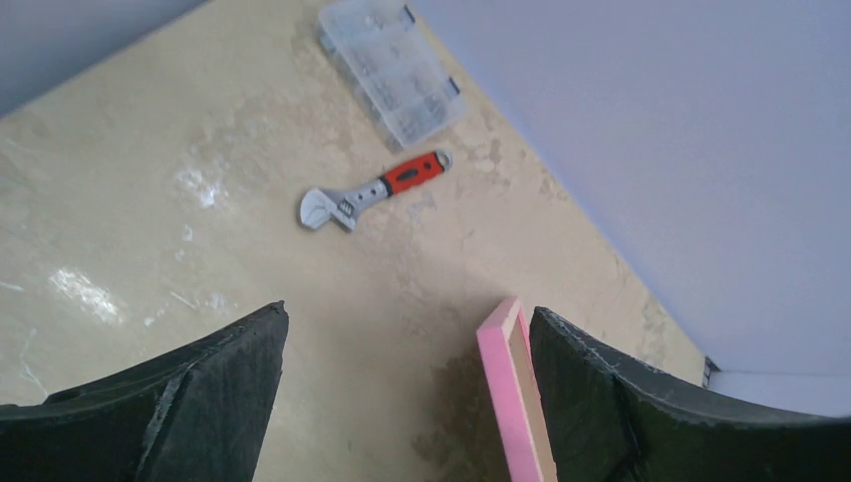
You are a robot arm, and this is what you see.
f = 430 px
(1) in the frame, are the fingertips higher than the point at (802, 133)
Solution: No
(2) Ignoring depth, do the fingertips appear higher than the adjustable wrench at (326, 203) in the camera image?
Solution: No
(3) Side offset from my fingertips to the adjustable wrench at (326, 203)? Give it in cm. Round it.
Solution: Left 11cm
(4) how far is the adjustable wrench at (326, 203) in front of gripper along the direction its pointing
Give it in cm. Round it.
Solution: Around 28cm
